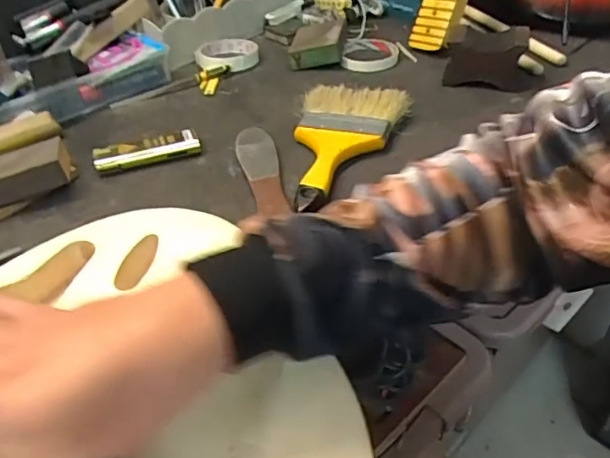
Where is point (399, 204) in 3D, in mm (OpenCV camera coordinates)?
(56, -14, 311)

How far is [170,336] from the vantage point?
0.244 metres

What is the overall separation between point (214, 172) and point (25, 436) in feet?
1.148

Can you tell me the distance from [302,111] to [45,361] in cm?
42.9

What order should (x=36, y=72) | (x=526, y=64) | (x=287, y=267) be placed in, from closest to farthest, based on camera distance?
(x=287, y=267) < (x=36, y=72) < (x=526, y=64)

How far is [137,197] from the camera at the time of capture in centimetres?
52.6

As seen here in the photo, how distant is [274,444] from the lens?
0.286m

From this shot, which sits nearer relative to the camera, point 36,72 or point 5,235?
point 5,235

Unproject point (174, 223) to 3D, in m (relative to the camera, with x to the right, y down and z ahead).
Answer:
(-0.103, -0.004, 0.415)

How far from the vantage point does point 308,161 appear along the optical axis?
21.48 inches

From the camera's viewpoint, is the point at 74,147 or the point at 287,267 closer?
the point at 287,267

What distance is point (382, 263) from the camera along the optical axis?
11.62 inches

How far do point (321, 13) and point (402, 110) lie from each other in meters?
0.298

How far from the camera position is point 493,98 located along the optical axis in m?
0.634

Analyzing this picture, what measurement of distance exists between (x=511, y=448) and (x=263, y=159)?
0.873 meters

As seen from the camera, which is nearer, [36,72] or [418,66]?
[36,72]

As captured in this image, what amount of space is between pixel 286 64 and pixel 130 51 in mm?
209

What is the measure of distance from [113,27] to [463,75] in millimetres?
459

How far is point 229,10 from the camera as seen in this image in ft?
2.465

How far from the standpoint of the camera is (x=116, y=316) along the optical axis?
26.6cm

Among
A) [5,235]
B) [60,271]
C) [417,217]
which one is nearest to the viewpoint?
[417,217]

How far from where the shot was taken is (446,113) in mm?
621

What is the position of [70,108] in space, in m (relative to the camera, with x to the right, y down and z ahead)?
(-0.288, -0.148, 0.648)
